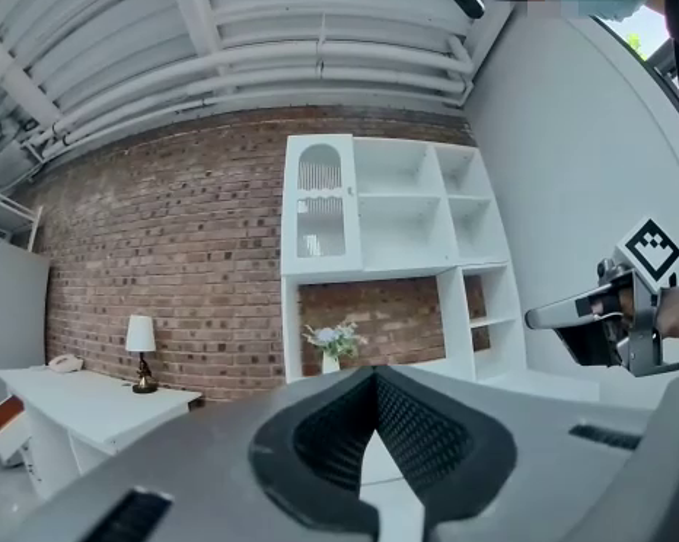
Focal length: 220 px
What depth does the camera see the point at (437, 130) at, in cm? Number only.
136.6
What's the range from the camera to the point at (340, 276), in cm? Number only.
90.1
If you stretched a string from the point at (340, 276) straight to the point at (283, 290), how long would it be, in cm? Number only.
23.5
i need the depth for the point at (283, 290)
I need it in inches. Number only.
31.6
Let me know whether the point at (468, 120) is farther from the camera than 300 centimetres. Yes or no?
No
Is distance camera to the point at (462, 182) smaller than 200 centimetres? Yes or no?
Yes
